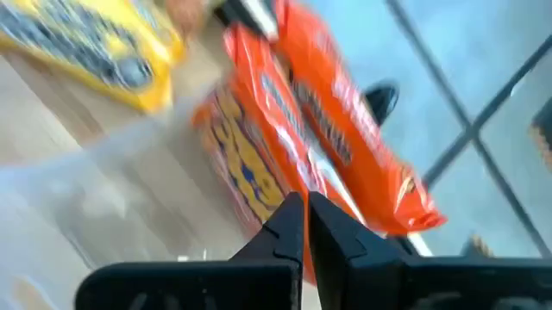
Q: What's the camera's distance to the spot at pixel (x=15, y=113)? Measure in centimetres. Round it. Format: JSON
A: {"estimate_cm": 18}
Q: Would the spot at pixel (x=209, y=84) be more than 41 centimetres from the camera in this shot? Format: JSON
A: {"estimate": false}
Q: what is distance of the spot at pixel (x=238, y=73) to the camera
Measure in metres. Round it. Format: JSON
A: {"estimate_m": 0.12}
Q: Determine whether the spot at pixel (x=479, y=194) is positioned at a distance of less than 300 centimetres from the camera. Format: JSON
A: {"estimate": true}
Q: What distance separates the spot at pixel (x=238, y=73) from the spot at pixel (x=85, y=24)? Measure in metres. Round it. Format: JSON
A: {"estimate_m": 0.12}
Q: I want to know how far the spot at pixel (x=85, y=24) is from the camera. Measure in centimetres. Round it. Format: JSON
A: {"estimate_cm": 17}
